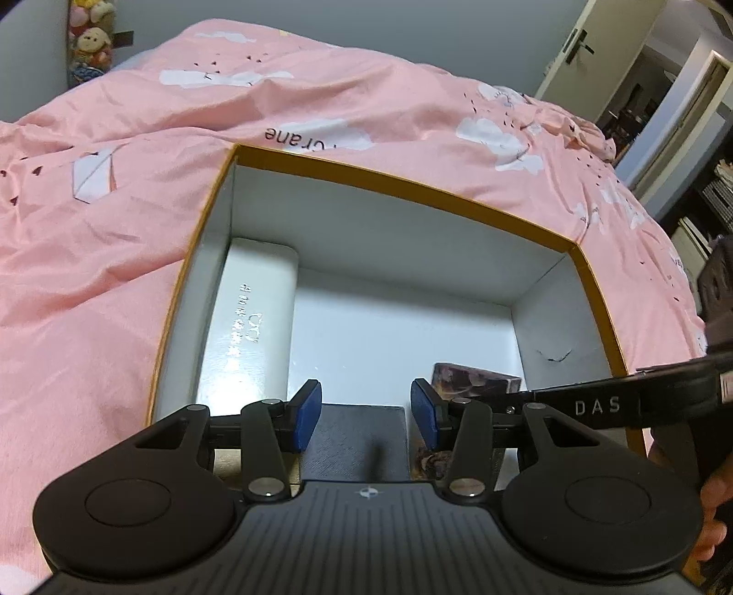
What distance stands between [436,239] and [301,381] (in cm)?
15.4

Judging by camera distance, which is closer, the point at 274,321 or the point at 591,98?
the point at 274,321

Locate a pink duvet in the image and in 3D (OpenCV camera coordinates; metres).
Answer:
(321,105), at (-0.065, -0.283, 0.423)

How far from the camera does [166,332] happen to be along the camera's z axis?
0.115 meters

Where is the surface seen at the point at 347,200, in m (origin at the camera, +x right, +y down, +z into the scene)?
(-0.014, -0.073, 0.232)

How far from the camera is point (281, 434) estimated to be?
0.317 ft

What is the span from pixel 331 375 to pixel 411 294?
11.5 centimetres

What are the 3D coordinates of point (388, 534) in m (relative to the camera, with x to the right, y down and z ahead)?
(0.004, 0.039, 0.048)

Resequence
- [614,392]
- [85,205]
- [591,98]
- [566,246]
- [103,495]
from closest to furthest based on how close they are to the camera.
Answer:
1. [103,495]
2. [614,392]
3. [85,205]
4. [566,246]
5. [591,98]

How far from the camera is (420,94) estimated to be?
47.9 cm

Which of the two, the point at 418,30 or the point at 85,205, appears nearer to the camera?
the point at 85,205

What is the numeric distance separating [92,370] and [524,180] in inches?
25.98

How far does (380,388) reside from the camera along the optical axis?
264 mm

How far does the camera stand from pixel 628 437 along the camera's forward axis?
0.615ft

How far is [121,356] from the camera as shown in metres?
0.148

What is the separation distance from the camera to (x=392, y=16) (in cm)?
127.4

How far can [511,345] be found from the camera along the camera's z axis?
33.4 centimetres

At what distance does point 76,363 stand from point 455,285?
1.022ft

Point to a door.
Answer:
(591, 51)
